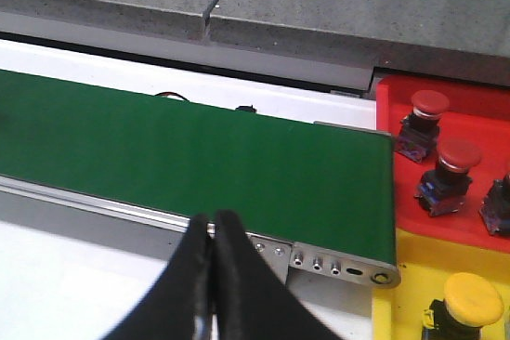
Input: Suppose the image is mirrored top-to-bottom; is the red button at pixel (x=432, y=102) then positioned higher in it than the yellow domed button at pixel (x=474, y=302)? Answer in JSON.
Output: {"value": "no"}
Input: Sweeping upward from the bottom border of the picture, would the red button at pixel (x=432, y=102) be reached before the yellow domed button at pixel (x=474, y=302)? Answer in JSON.
Output: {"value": "no"}
Input: If you stood in front of the camera facing into its lens, which hand would be on the side of the yellow domed button at pixel (x=474, y=302): left or right? Answer in JSON.
Output: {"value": "left"}
Input: Is the sign of range_to(the red button at pixel (x=432, y=102)) minus range_to(the yellow domed button at pixel (x=474, y=302)) positive or negative? Answer in JSON.
Output: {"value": "positive"}
Input: After a pan to centre the yellow domed button at pixel (x=474, y=302) that goes twice as far as needed, on which side of centre does the yellow domed button at pixel (x=474, y=302) end up, left or right? Answer in JSON.
Output: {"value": "left"}
